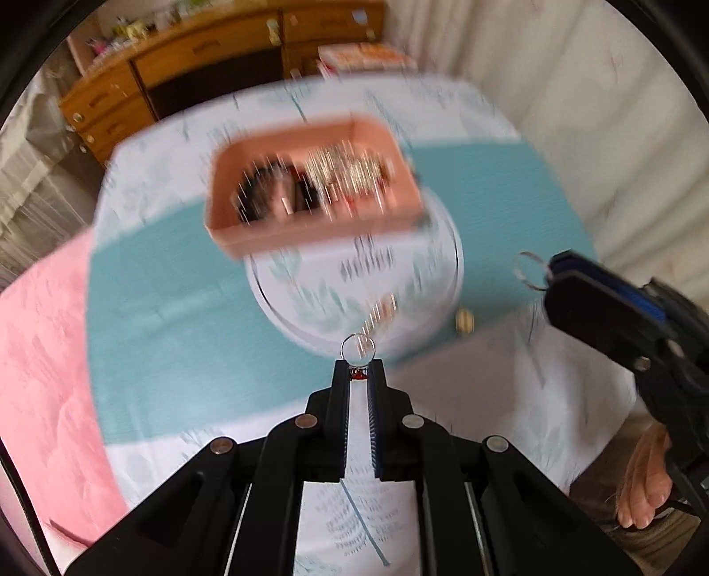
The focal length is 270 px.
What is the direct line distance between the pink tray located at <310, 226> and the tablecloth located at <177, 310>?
154 mm
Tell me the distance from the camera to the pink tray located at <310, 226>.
213 mm
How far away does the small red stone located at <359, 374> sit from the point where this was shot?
132 mm
